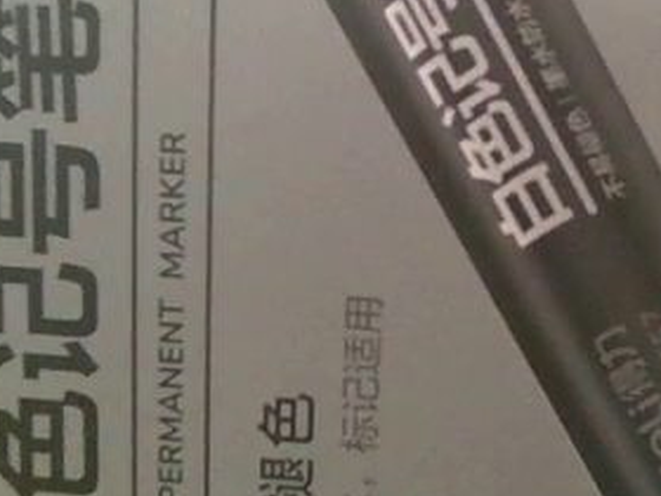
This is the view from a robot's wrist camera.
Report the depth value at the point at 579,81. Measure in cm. It's roughly 5.8 centimetres from the lens.
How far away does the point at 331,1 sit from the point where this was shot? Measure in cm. It's 6.0 centimetres away.
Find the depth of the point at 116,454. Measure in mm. It's about 69 millimetres away.
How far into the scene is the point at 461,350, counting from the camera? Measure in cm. Estimated at 6.3 centimetres.
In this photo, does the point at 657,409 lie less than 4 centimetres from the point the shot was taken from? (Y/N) N
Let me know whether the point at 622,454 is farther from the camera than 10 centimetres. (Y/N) N
